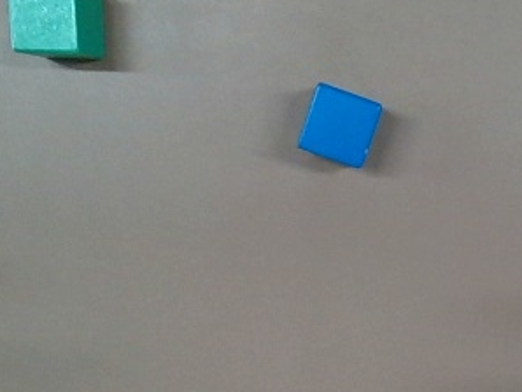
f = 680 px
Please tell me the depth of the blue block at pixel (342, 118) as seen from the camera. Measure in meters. 0.493 m
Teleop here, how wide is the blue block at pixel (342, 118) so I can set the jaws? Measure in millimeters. 48 mm
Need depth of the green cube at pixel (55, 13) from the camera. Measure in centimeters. 47.6 cm
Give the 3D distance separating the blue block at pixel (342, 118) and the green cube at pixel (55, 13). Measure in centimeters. 21.6 cm
